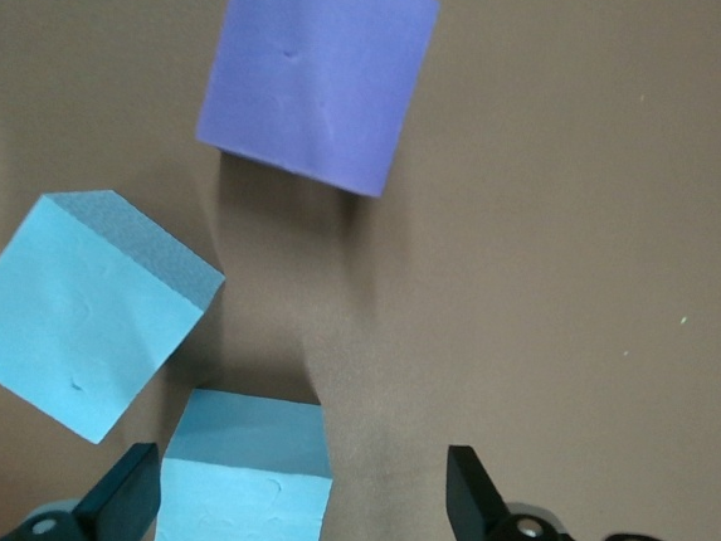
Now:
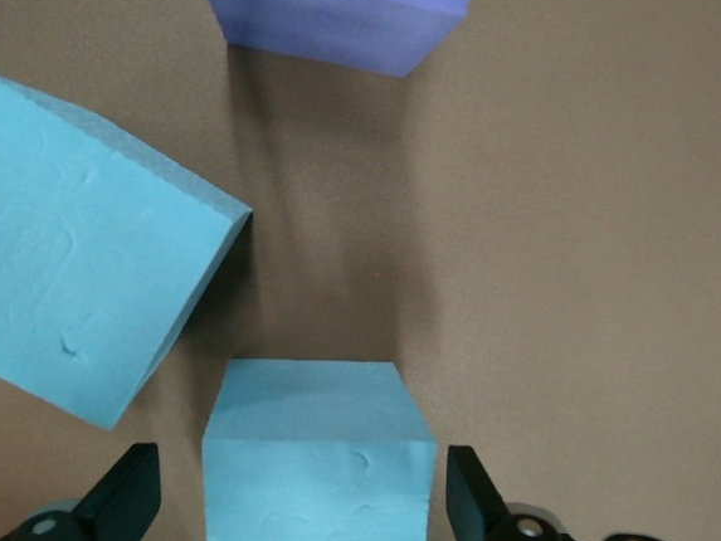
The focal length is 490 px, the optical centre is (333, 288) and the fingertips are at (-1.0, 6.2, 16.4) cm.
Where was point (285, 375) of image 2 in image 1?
[233, 408]
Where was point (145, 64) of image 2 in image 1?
[156, 159]
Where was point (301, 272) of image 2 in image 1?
[257, 327]
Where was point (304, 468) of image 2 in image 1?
[233, 486]
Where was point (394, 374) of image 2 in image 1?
[319, 416]
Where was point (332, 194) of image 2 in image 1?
[289, 272]
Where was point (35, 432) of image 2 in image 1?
[32, 426]
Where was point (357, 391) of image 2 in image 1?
[287, 429]
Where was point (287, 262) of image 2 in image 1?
[248, 318]
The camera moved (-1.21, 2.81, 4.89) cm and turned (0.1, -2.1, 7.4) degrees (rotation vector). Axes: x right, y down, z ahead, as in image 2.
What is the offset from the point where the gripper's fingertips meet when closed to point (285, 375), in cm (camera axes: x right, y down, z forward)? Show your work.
Same point in image 1: (233, 408)
Lens distortion: small
With the camera's turn undone = (233, 408) rotated by (-0.1, 2.1, -7.4) degrees = (268, 419)
Shift in y = 419 − 375 = 44 px
Pixels from centre = 419 − 288 = 131 px
Depth = (focal length × move down − pixels from centre × move ahead) / shift = (490 × 2.81 − 131 × 4.89) / 44 = (1376.9 − 640.59) / 44 = 736.31 / 44 = 16.7 cm
Right of the camera = (x − centre x) × depth / focal length = (285 − 333) × 16.7 / 490 = -1.6 cm
Down from the camera = (y − centre y) × depth / focal length = (375 − 288) × 16.7 / 490 = 3.0 cm
Offset = (right, down, depth) − fingertips = (-1.6, 3.0, 16.7) − (-1.0, 6.2, 16.4) = (-0.6, -3.2, 0.3) cm
Between the fingers? no
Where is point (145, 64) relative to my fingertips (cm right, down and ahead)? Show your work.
Same point in image 1: (156, 159)
Lens distortion: small
With the camera's turn undone = (156, 159) rotated by (-0.1, 2.1, -7.4) degrees = (161, 184)
Shift in y = 184 − 64 = 120 px
Pixels from centre = 184 − 288 = -104 px
Depth = (focal length × move down − pixels from centre × move ahead) / shift = (490 × 2.81 − (-104) × 4.89) / 120 = (1376.9 − (-508.56)) / 120 = 1885.46 / 120 = 15.7 cm
Right of the camera = (x − centre x) × depth / focal length = (145 − 333) × 15.7 / 490 = -6.0 cm
Down from the camera = (y − centre y) × depth / focal length = (64 − 288) × 15.7 / 490 = -7.2 cm
Offset = (right, down, depth) − fingertips = (-6.0, -7.2, 15.7) − (-1.0, 6.2, 16.4) = (-5.0, -13.4, -0.7) cm
Between the fingers? no
